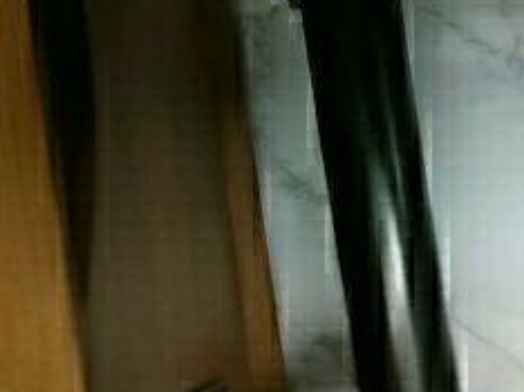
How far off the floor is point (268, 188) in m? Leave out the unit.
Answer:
0.000
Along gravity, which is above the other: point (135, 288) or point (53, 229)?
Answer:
point (53, 229)
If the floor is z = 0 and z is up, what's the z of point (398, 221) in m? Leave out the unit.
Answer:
0.082
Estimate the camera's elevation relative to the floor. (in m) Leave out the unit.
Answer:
0.225
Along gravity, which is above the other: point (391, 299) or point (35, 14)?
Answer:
point (35, 14)
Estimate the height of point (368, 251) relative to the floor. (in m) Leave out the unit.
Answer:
0.083
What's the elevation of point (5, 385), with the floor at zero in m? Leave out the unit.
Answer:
0.129
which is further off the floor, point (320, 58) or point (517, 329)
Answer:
point (320, 58)
